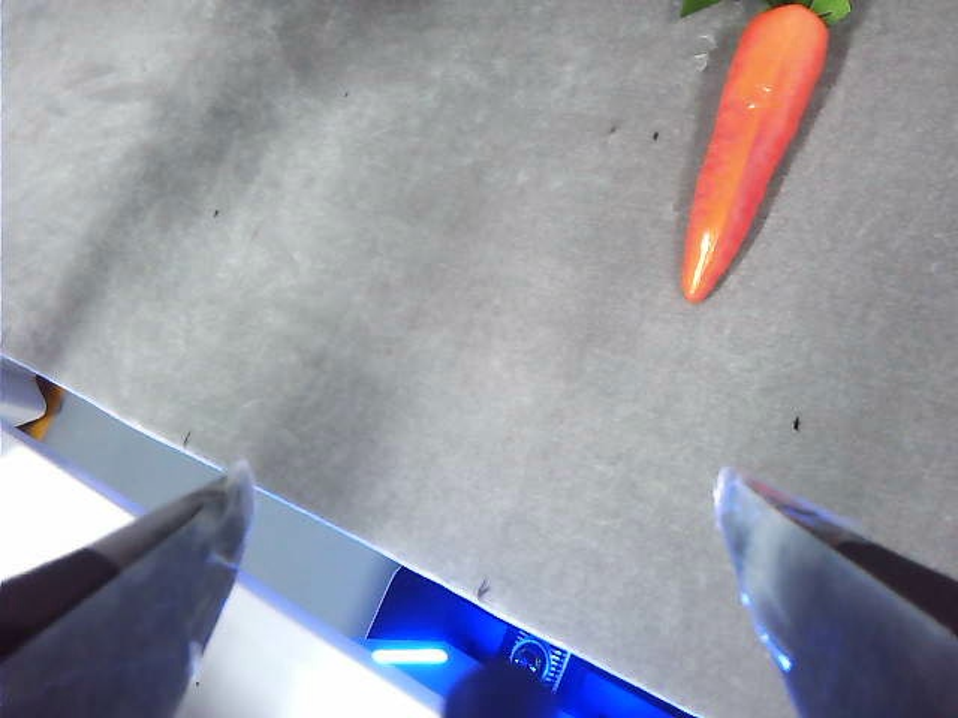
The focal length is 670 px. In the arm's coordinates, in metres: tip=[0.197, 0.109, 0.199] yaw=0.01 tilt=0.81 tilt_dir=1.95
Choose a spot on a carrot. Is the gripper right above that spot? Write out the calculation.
Carrot: at (783, 45)
Going straight down, the gripper lands at: (638, 563)
Gap right in the image ≈ 0.088 m
Gap up in the image ≈ 0.216 m
Image right, in the arm's axes = (cos(yaw), sin(yaw)) = (cos(0.01), sin(0.01)) = (1.000, 0.010)
Image up, in the arm's axes = (-sin(yaw), cos(yaw)) = (-0.010, 1.000)
Move = gap right × image right + gap up × image up = 0.088 × (1.000, 0.010) + 0.216 × (-0.010, 1.000) = (0.086, 0.217) m
Target = tip + move = (0.197, 0.109) + (0.086, 0.217) = (0.283, 0.326) m
Distance to move = √(0.086² + 0.217²) = 0.233 m
Lined up (within 0.02 m)? 0.233 ≥ 0.02, so no
